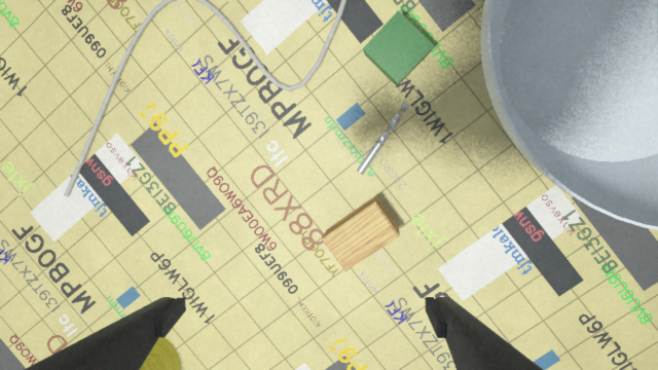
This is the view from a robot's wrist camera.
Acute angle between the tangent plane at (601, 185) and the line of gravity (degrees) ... 20
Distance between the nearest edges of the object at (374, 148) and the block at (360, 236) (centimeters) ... 2
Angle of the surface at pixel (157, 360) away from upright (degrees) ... 2
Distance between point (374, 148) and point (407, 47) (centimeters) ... 8
